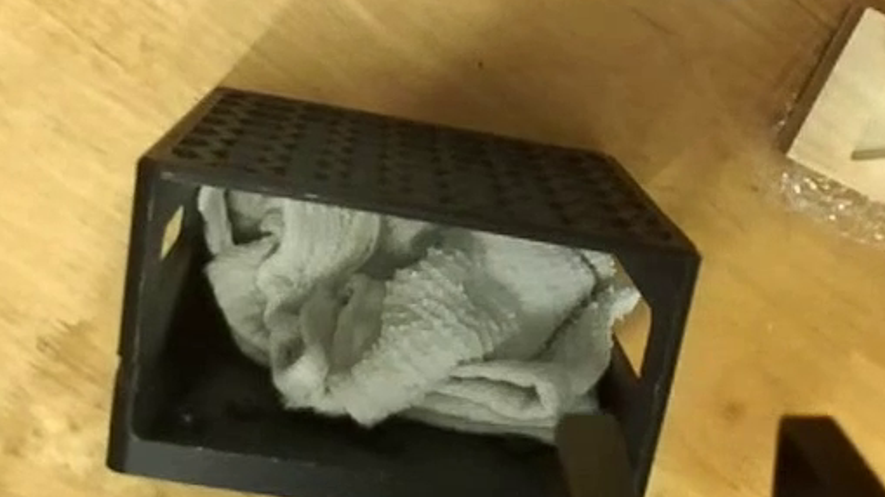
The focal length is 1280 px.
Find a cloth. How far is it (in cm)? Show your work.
Location: (416, 320)
Opposite edges: (212, 291), (608, 360)
Size in the image = sqrt((608 - 212)**2 + (360 - 291)**2) = 402 px
True size ~ 11.0 cm
Distance = focal length * true size / size in the image = 1280 * 11.0 / 402 = 35.0 cm
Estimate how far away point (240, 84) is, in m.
0.414
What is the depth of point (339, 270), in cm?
33.7
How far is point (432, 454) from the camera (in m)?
0.344
